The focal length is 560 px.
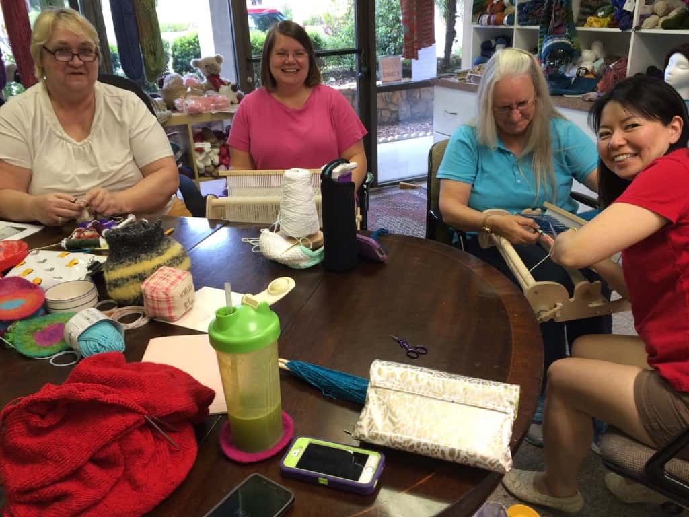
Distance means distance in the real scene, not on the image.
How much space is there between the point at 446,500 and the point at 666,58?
2.90 m

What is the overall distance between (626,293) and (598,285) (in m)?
0.08

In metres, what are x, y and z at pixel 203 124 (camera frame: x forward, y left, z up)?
(3.64, 0.92, 0.87)

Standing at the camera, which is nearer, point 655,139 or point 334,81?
point 655,139

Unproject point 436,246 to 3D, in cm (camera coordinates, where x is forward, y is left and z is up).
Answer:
(153, -25, 3)

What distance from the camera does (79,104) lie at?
6.50 ft

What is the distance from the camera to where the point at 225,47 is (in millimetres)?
3887

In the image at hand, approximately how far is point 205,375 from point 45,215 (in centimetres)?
109

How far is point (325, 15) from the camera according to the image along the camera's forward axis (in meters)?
4.09

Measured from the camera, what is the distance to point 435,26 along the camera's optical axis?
4.42 m

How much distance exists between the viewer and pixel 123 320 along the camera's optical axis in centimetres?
123

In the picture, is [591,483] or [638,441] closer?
[638,441]

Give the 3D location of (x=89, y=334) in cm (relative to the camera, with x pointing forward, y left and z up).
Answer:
(107, 49, -14)

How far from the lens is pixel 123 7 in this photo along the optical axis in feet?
10.5

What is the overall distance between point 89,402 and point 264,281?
2.16 feet

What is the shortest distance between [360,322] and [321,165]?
134 cm

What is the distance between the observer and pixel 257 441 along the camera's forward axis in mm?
817

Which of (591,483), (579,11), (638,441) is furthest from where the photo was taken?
(579,11)

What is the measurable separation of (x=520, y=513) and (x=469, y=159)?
3.61 ft

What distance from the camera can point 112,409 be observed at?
2.48 ft

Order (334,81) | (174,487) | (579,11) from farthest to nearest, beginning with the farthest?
(334,81)
(579,11)
(174,487)

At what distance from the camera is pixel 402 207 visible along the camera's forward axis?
13.9 ft
